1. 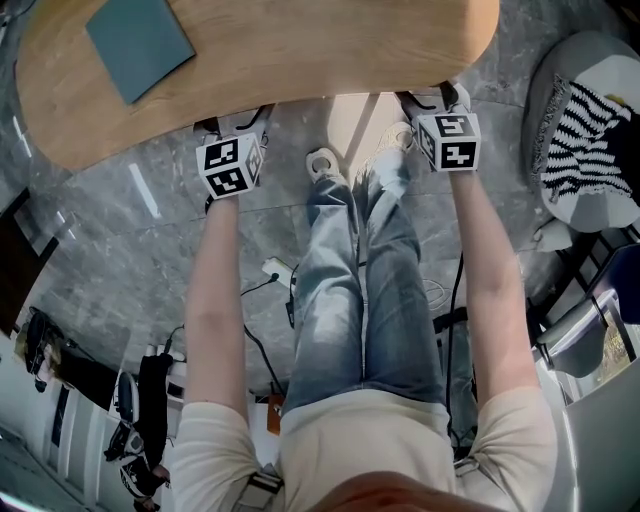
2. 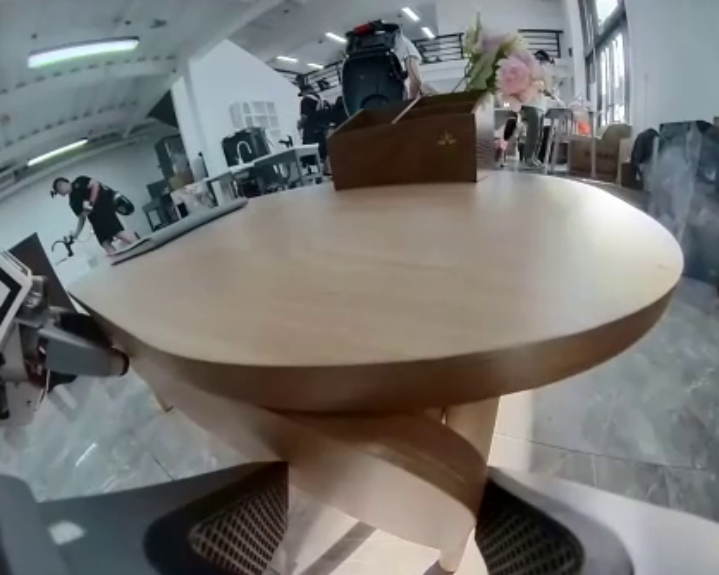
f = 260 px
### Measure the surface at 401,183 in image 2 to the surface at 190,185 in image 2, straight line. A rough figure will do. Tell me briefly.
Close to 427 cm.

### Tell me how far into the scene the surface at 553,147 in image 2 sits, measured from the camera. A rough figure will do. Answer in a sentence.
It's about 264 cm away.

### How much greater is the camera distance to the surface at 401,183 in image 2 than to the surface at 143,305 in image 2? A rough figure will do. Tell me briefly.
Estimated 18 cm.

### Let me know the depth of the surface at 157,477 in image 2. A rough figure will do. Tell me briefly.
Approximately 43 cm.

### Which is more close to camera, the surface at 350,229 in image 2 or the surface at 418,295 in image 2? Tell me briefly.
The surface at 418,295 in image 2, it seems.

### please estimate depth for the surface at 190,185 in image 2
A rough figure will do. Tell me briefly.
Close to 346 cm.

